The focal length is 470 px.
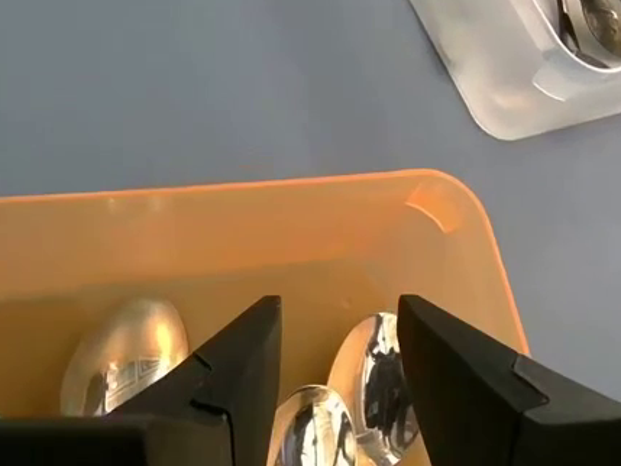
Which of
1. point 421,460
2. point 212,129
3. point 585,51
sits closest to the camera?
point 421,460

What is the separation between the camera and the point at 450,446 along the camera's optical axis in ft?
0.262

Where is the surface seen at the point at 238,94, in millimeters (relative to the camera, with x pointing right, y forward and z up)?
(-35, 227, 66)

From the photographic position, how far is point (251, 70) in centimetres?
23.4

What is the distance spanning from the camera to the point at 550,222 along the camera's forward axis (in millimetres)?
243

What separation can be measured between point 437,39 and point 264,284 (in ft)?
0.559

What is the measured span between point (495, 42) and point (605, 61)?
0.416ft

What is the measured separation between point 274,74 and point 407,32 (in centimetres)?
8.7

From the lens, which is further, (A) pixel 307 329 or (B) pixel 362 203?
(A) pixel 307 329

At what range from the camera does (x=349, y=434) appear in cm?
15.5

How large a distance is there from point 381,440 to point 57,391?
0.373 feet

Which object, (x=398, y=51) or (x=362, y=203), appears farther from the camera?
(x=398, y=51)

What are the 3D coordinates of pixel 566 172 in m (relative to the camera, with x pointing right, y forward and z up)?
(0.140, 0.258, 0.033)

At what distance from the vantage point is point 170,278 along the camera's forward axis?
18.4 centimetres

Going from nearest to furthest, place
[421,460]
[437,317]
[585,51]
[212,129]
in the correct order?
[437,317] < [421,460] < [212,129] < [585,51]

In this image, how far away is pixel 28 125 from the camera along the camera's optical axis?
0.642 ft

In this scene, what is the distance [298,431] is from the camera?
0.487 ft

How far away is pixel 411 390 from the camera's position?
0.320 feet

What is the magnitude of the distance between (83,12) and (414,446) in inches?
9.55

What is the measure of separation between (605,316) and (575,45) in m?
0.173

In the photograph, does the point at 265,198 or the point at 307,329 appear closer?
the point at 265,198

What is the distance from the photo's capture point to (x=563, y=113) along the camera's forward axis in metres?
0.235

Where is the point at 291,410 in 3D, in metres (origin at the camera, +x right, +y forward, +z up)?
(-0.006, 0.154, -0.058)
